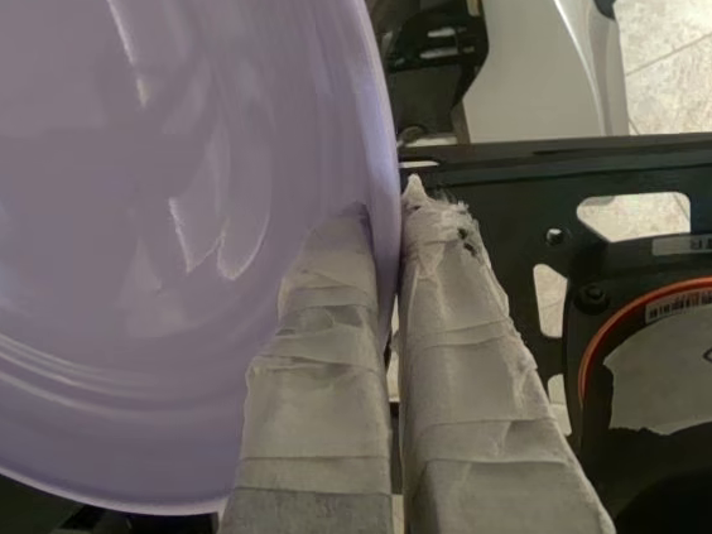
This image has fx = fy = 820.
(1) What's the camera's distance to point (522, 30)?
Solution: Around 33.4 in.
(2) Is point (638, 32) in front of point (609, 107), as seen from the camera? (Y/N)
Solution: N
(3) Compute the depth of point (708, 91) in camera coordinates.
Solution: Close to 41.8 in.
